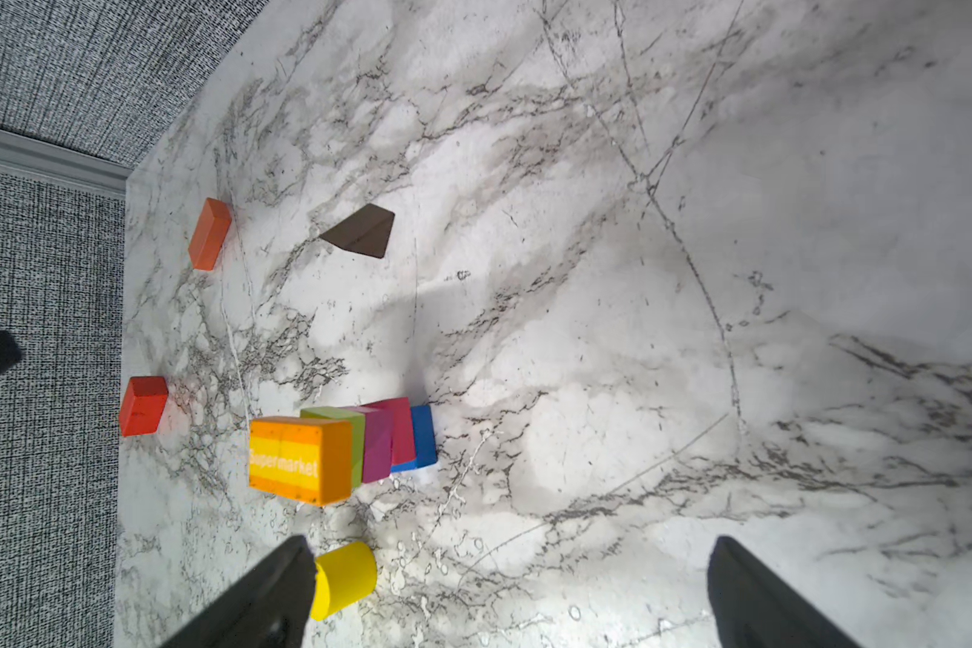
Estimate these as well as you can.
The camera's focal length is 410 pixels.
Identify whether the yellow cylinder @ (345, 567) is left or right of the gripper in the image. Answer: Left.
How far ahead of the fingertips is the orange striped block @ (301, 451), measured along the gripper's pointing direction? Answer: 6.0 centimetres.
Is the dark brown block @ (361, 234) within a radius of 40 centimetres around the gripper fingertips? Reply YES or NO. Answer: YES.
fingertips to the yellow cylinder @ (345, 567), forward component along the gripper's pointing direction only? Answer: 8.9 centimetres.
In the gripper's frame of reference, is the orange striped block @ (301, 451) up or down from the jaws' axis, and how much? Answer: Down: 2.2 centimetres.
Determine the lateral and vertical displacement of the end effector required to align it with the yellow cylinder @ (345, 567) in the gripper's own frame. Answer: Left: 9.3 centimetres; down: 12.9 centimetres.
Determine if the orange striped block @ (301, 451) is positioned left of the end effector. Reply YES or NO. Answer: YES.
